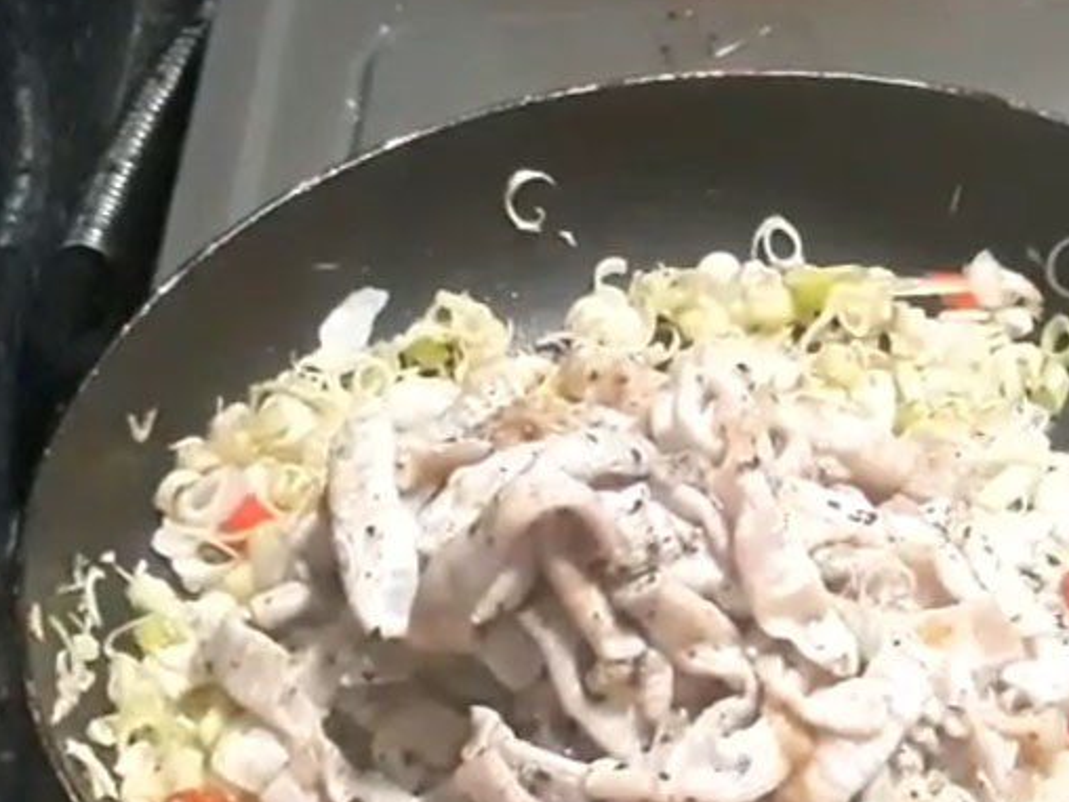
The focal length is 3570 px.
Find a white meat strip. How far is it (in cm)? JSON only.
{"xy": [373, 525], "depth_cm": 68.3}
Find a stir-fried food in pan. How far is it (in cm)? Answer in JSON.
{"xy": [697, 666], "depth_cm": 66.5}
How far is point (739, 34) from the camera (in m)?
0.872
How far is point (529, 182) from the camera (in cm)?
79.7
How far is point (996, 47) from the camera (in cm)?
86.9
